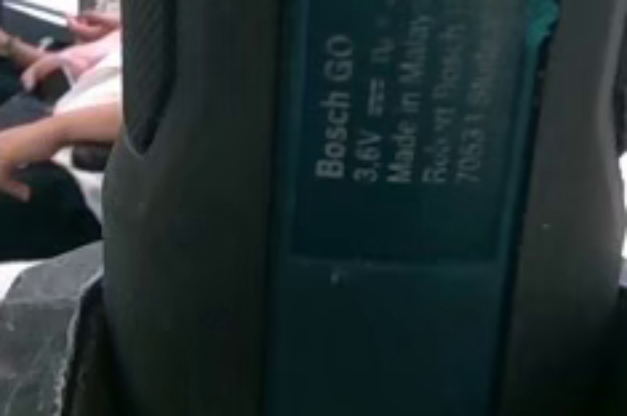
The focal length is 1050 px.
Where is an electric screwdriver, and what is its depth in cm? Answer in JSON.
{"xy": [388, 6], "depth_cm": 5.9}
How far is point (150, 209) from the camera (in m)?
0.07
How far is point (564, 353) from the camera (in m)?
0.07
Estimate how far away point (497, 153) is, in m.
0.06
